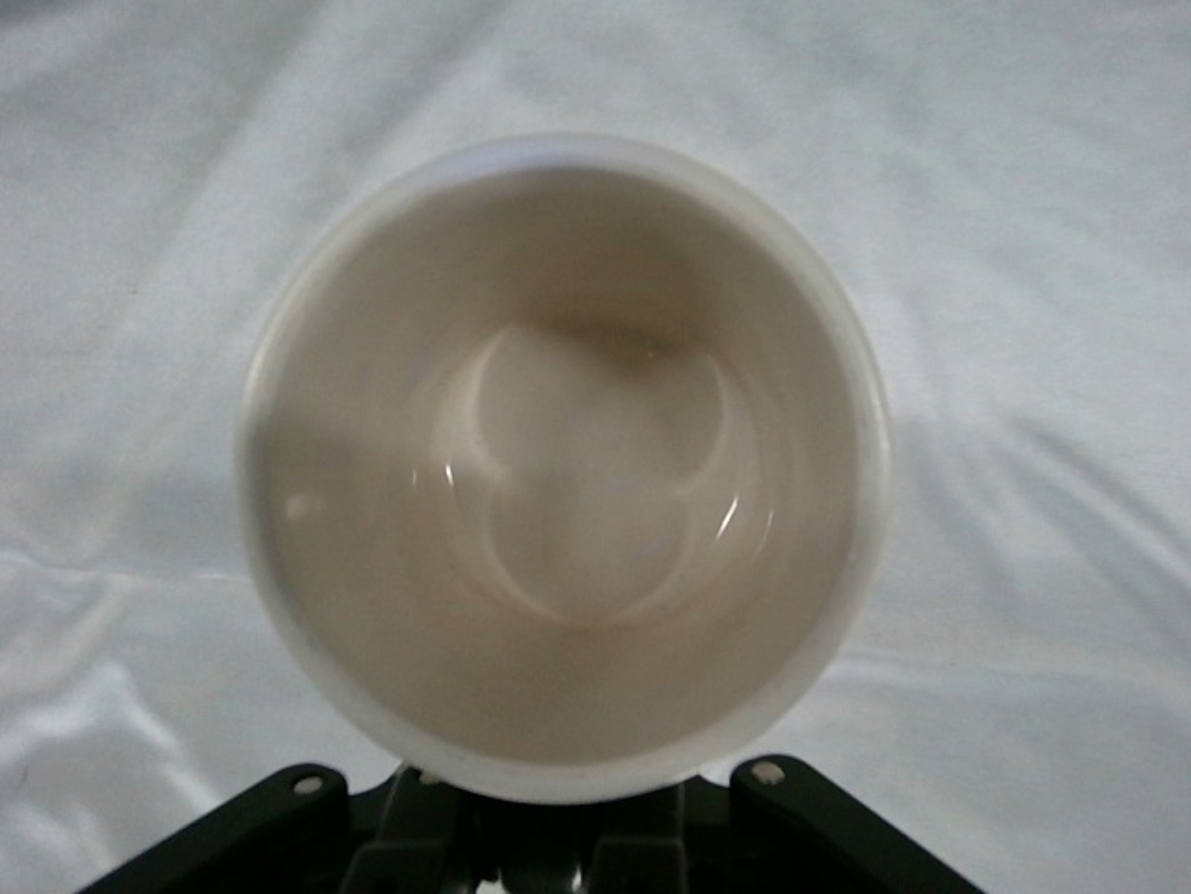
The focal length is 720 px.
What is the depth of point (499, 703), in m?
0.11
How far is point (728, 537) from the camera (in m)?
0.15
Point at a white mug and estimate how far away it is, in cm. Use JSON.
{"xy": [564, 446], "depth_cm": 15.6}
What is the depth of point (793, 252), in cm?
20.5
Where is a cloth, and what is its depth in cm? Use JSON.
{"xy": [981, 159], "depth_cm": 23.4}
